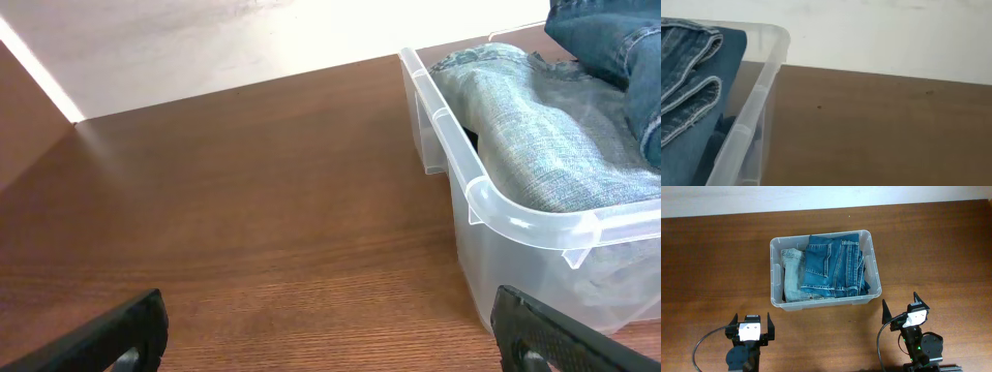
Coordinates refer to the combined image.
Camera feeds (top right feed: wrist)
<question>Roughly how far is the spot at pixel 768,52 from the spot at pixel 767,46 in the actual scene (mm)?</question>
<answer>6 mm</answer>
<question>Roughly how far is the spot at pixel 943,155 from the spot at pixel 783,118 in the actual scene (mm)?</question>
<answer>195 mm</answer>
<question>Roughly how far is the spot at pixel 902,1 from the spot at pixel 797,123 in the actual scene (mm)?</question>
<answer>251 mm</answer>
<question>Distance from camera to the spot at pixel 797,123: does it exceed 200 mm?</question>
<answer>yep</answer>
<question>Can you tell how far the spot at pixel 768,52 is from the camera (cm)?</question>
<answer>35.5 cm</answer>
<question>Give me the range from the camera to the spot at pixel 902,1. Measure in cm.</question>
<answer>56.9 cm</answer>
